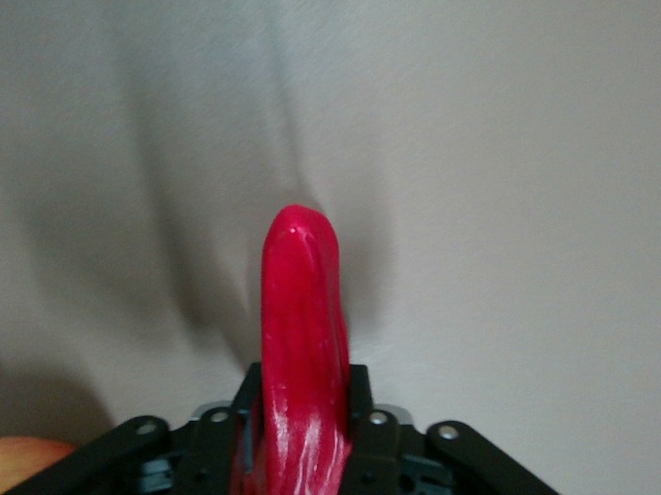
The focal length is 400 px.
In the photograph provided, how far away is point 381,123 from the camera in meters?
0.154

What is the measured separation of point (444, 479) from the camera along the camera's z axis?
0.104 meters

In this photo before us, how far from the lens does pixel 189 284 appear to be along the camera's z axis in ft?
0.508

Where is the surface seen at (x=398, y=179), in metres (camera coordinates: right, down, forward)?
(0.026, -0.029, 0.159)

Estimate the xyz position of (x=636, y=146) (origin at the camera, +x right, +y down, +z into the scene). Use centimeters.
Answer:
(13.0, -4.5, 17.1)

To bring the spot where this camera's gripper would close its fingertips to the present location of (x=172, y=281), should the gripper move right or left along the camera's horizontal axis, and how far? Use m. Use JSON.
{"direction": "left", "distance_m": 0.052}

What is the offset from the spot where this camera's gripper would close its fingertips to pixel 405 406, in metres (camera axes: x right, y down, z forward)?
(0.043, 0.007, 0.015)

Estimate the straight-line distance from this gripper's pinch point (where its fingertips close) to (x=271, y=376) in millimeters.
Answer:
40

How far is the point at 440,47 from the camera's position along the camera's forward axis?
0.497ft

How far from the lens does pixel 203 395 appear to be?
165 mm

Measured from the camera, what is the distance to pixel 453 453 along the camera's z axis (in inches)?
3.97

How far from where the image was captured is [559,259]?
176mm

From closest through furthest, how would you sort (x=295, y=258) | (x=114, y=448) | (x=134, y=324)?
(x=114, y=448) → (x=295, y=258) → (x=134, y=324)

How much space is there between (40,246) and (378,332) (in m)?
0.134

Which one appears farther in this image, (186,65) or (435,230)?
(435,230)

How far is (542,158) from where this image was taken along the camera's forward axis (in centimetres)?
16.6

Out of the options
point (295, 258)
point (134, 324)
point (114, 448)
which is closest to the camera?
point (114, 448)

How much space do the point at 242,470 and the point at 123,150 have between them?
4.56 inches

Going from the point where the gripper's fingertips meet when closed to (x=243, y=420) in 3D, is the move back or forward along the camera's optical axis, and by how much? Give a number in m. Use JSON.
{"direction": "back", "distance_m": 0.040}

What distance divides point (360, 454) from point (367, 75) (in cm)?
12.7

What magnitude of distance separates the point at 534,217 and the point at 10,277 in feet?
0.681

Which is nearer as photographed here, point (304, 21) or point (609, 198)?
point (304, 21)

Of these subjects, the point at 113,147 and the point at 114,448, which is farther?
the point at 113,147

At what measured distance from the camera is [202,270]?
155mm

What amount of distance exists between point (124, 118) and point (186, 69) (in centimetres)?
2.8

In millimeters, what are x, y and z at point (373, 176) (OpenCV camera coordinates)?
(16, -30, 157)

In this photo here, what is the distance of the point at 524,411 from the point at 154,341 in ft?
0.556
